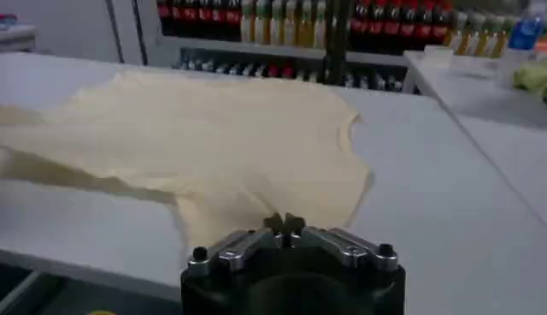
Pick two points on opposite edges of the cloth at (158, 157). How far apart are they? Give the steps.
Real span ≈ 50.8 cm
Edge pixels: (9, 149), (368, 170)
Span in pixels = √((368 - 9)² + (170 - 149)²) = 360 px
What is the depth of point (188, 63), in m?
1.582
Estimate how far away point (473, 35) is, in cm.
126.5
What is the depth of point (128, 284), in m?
0.253
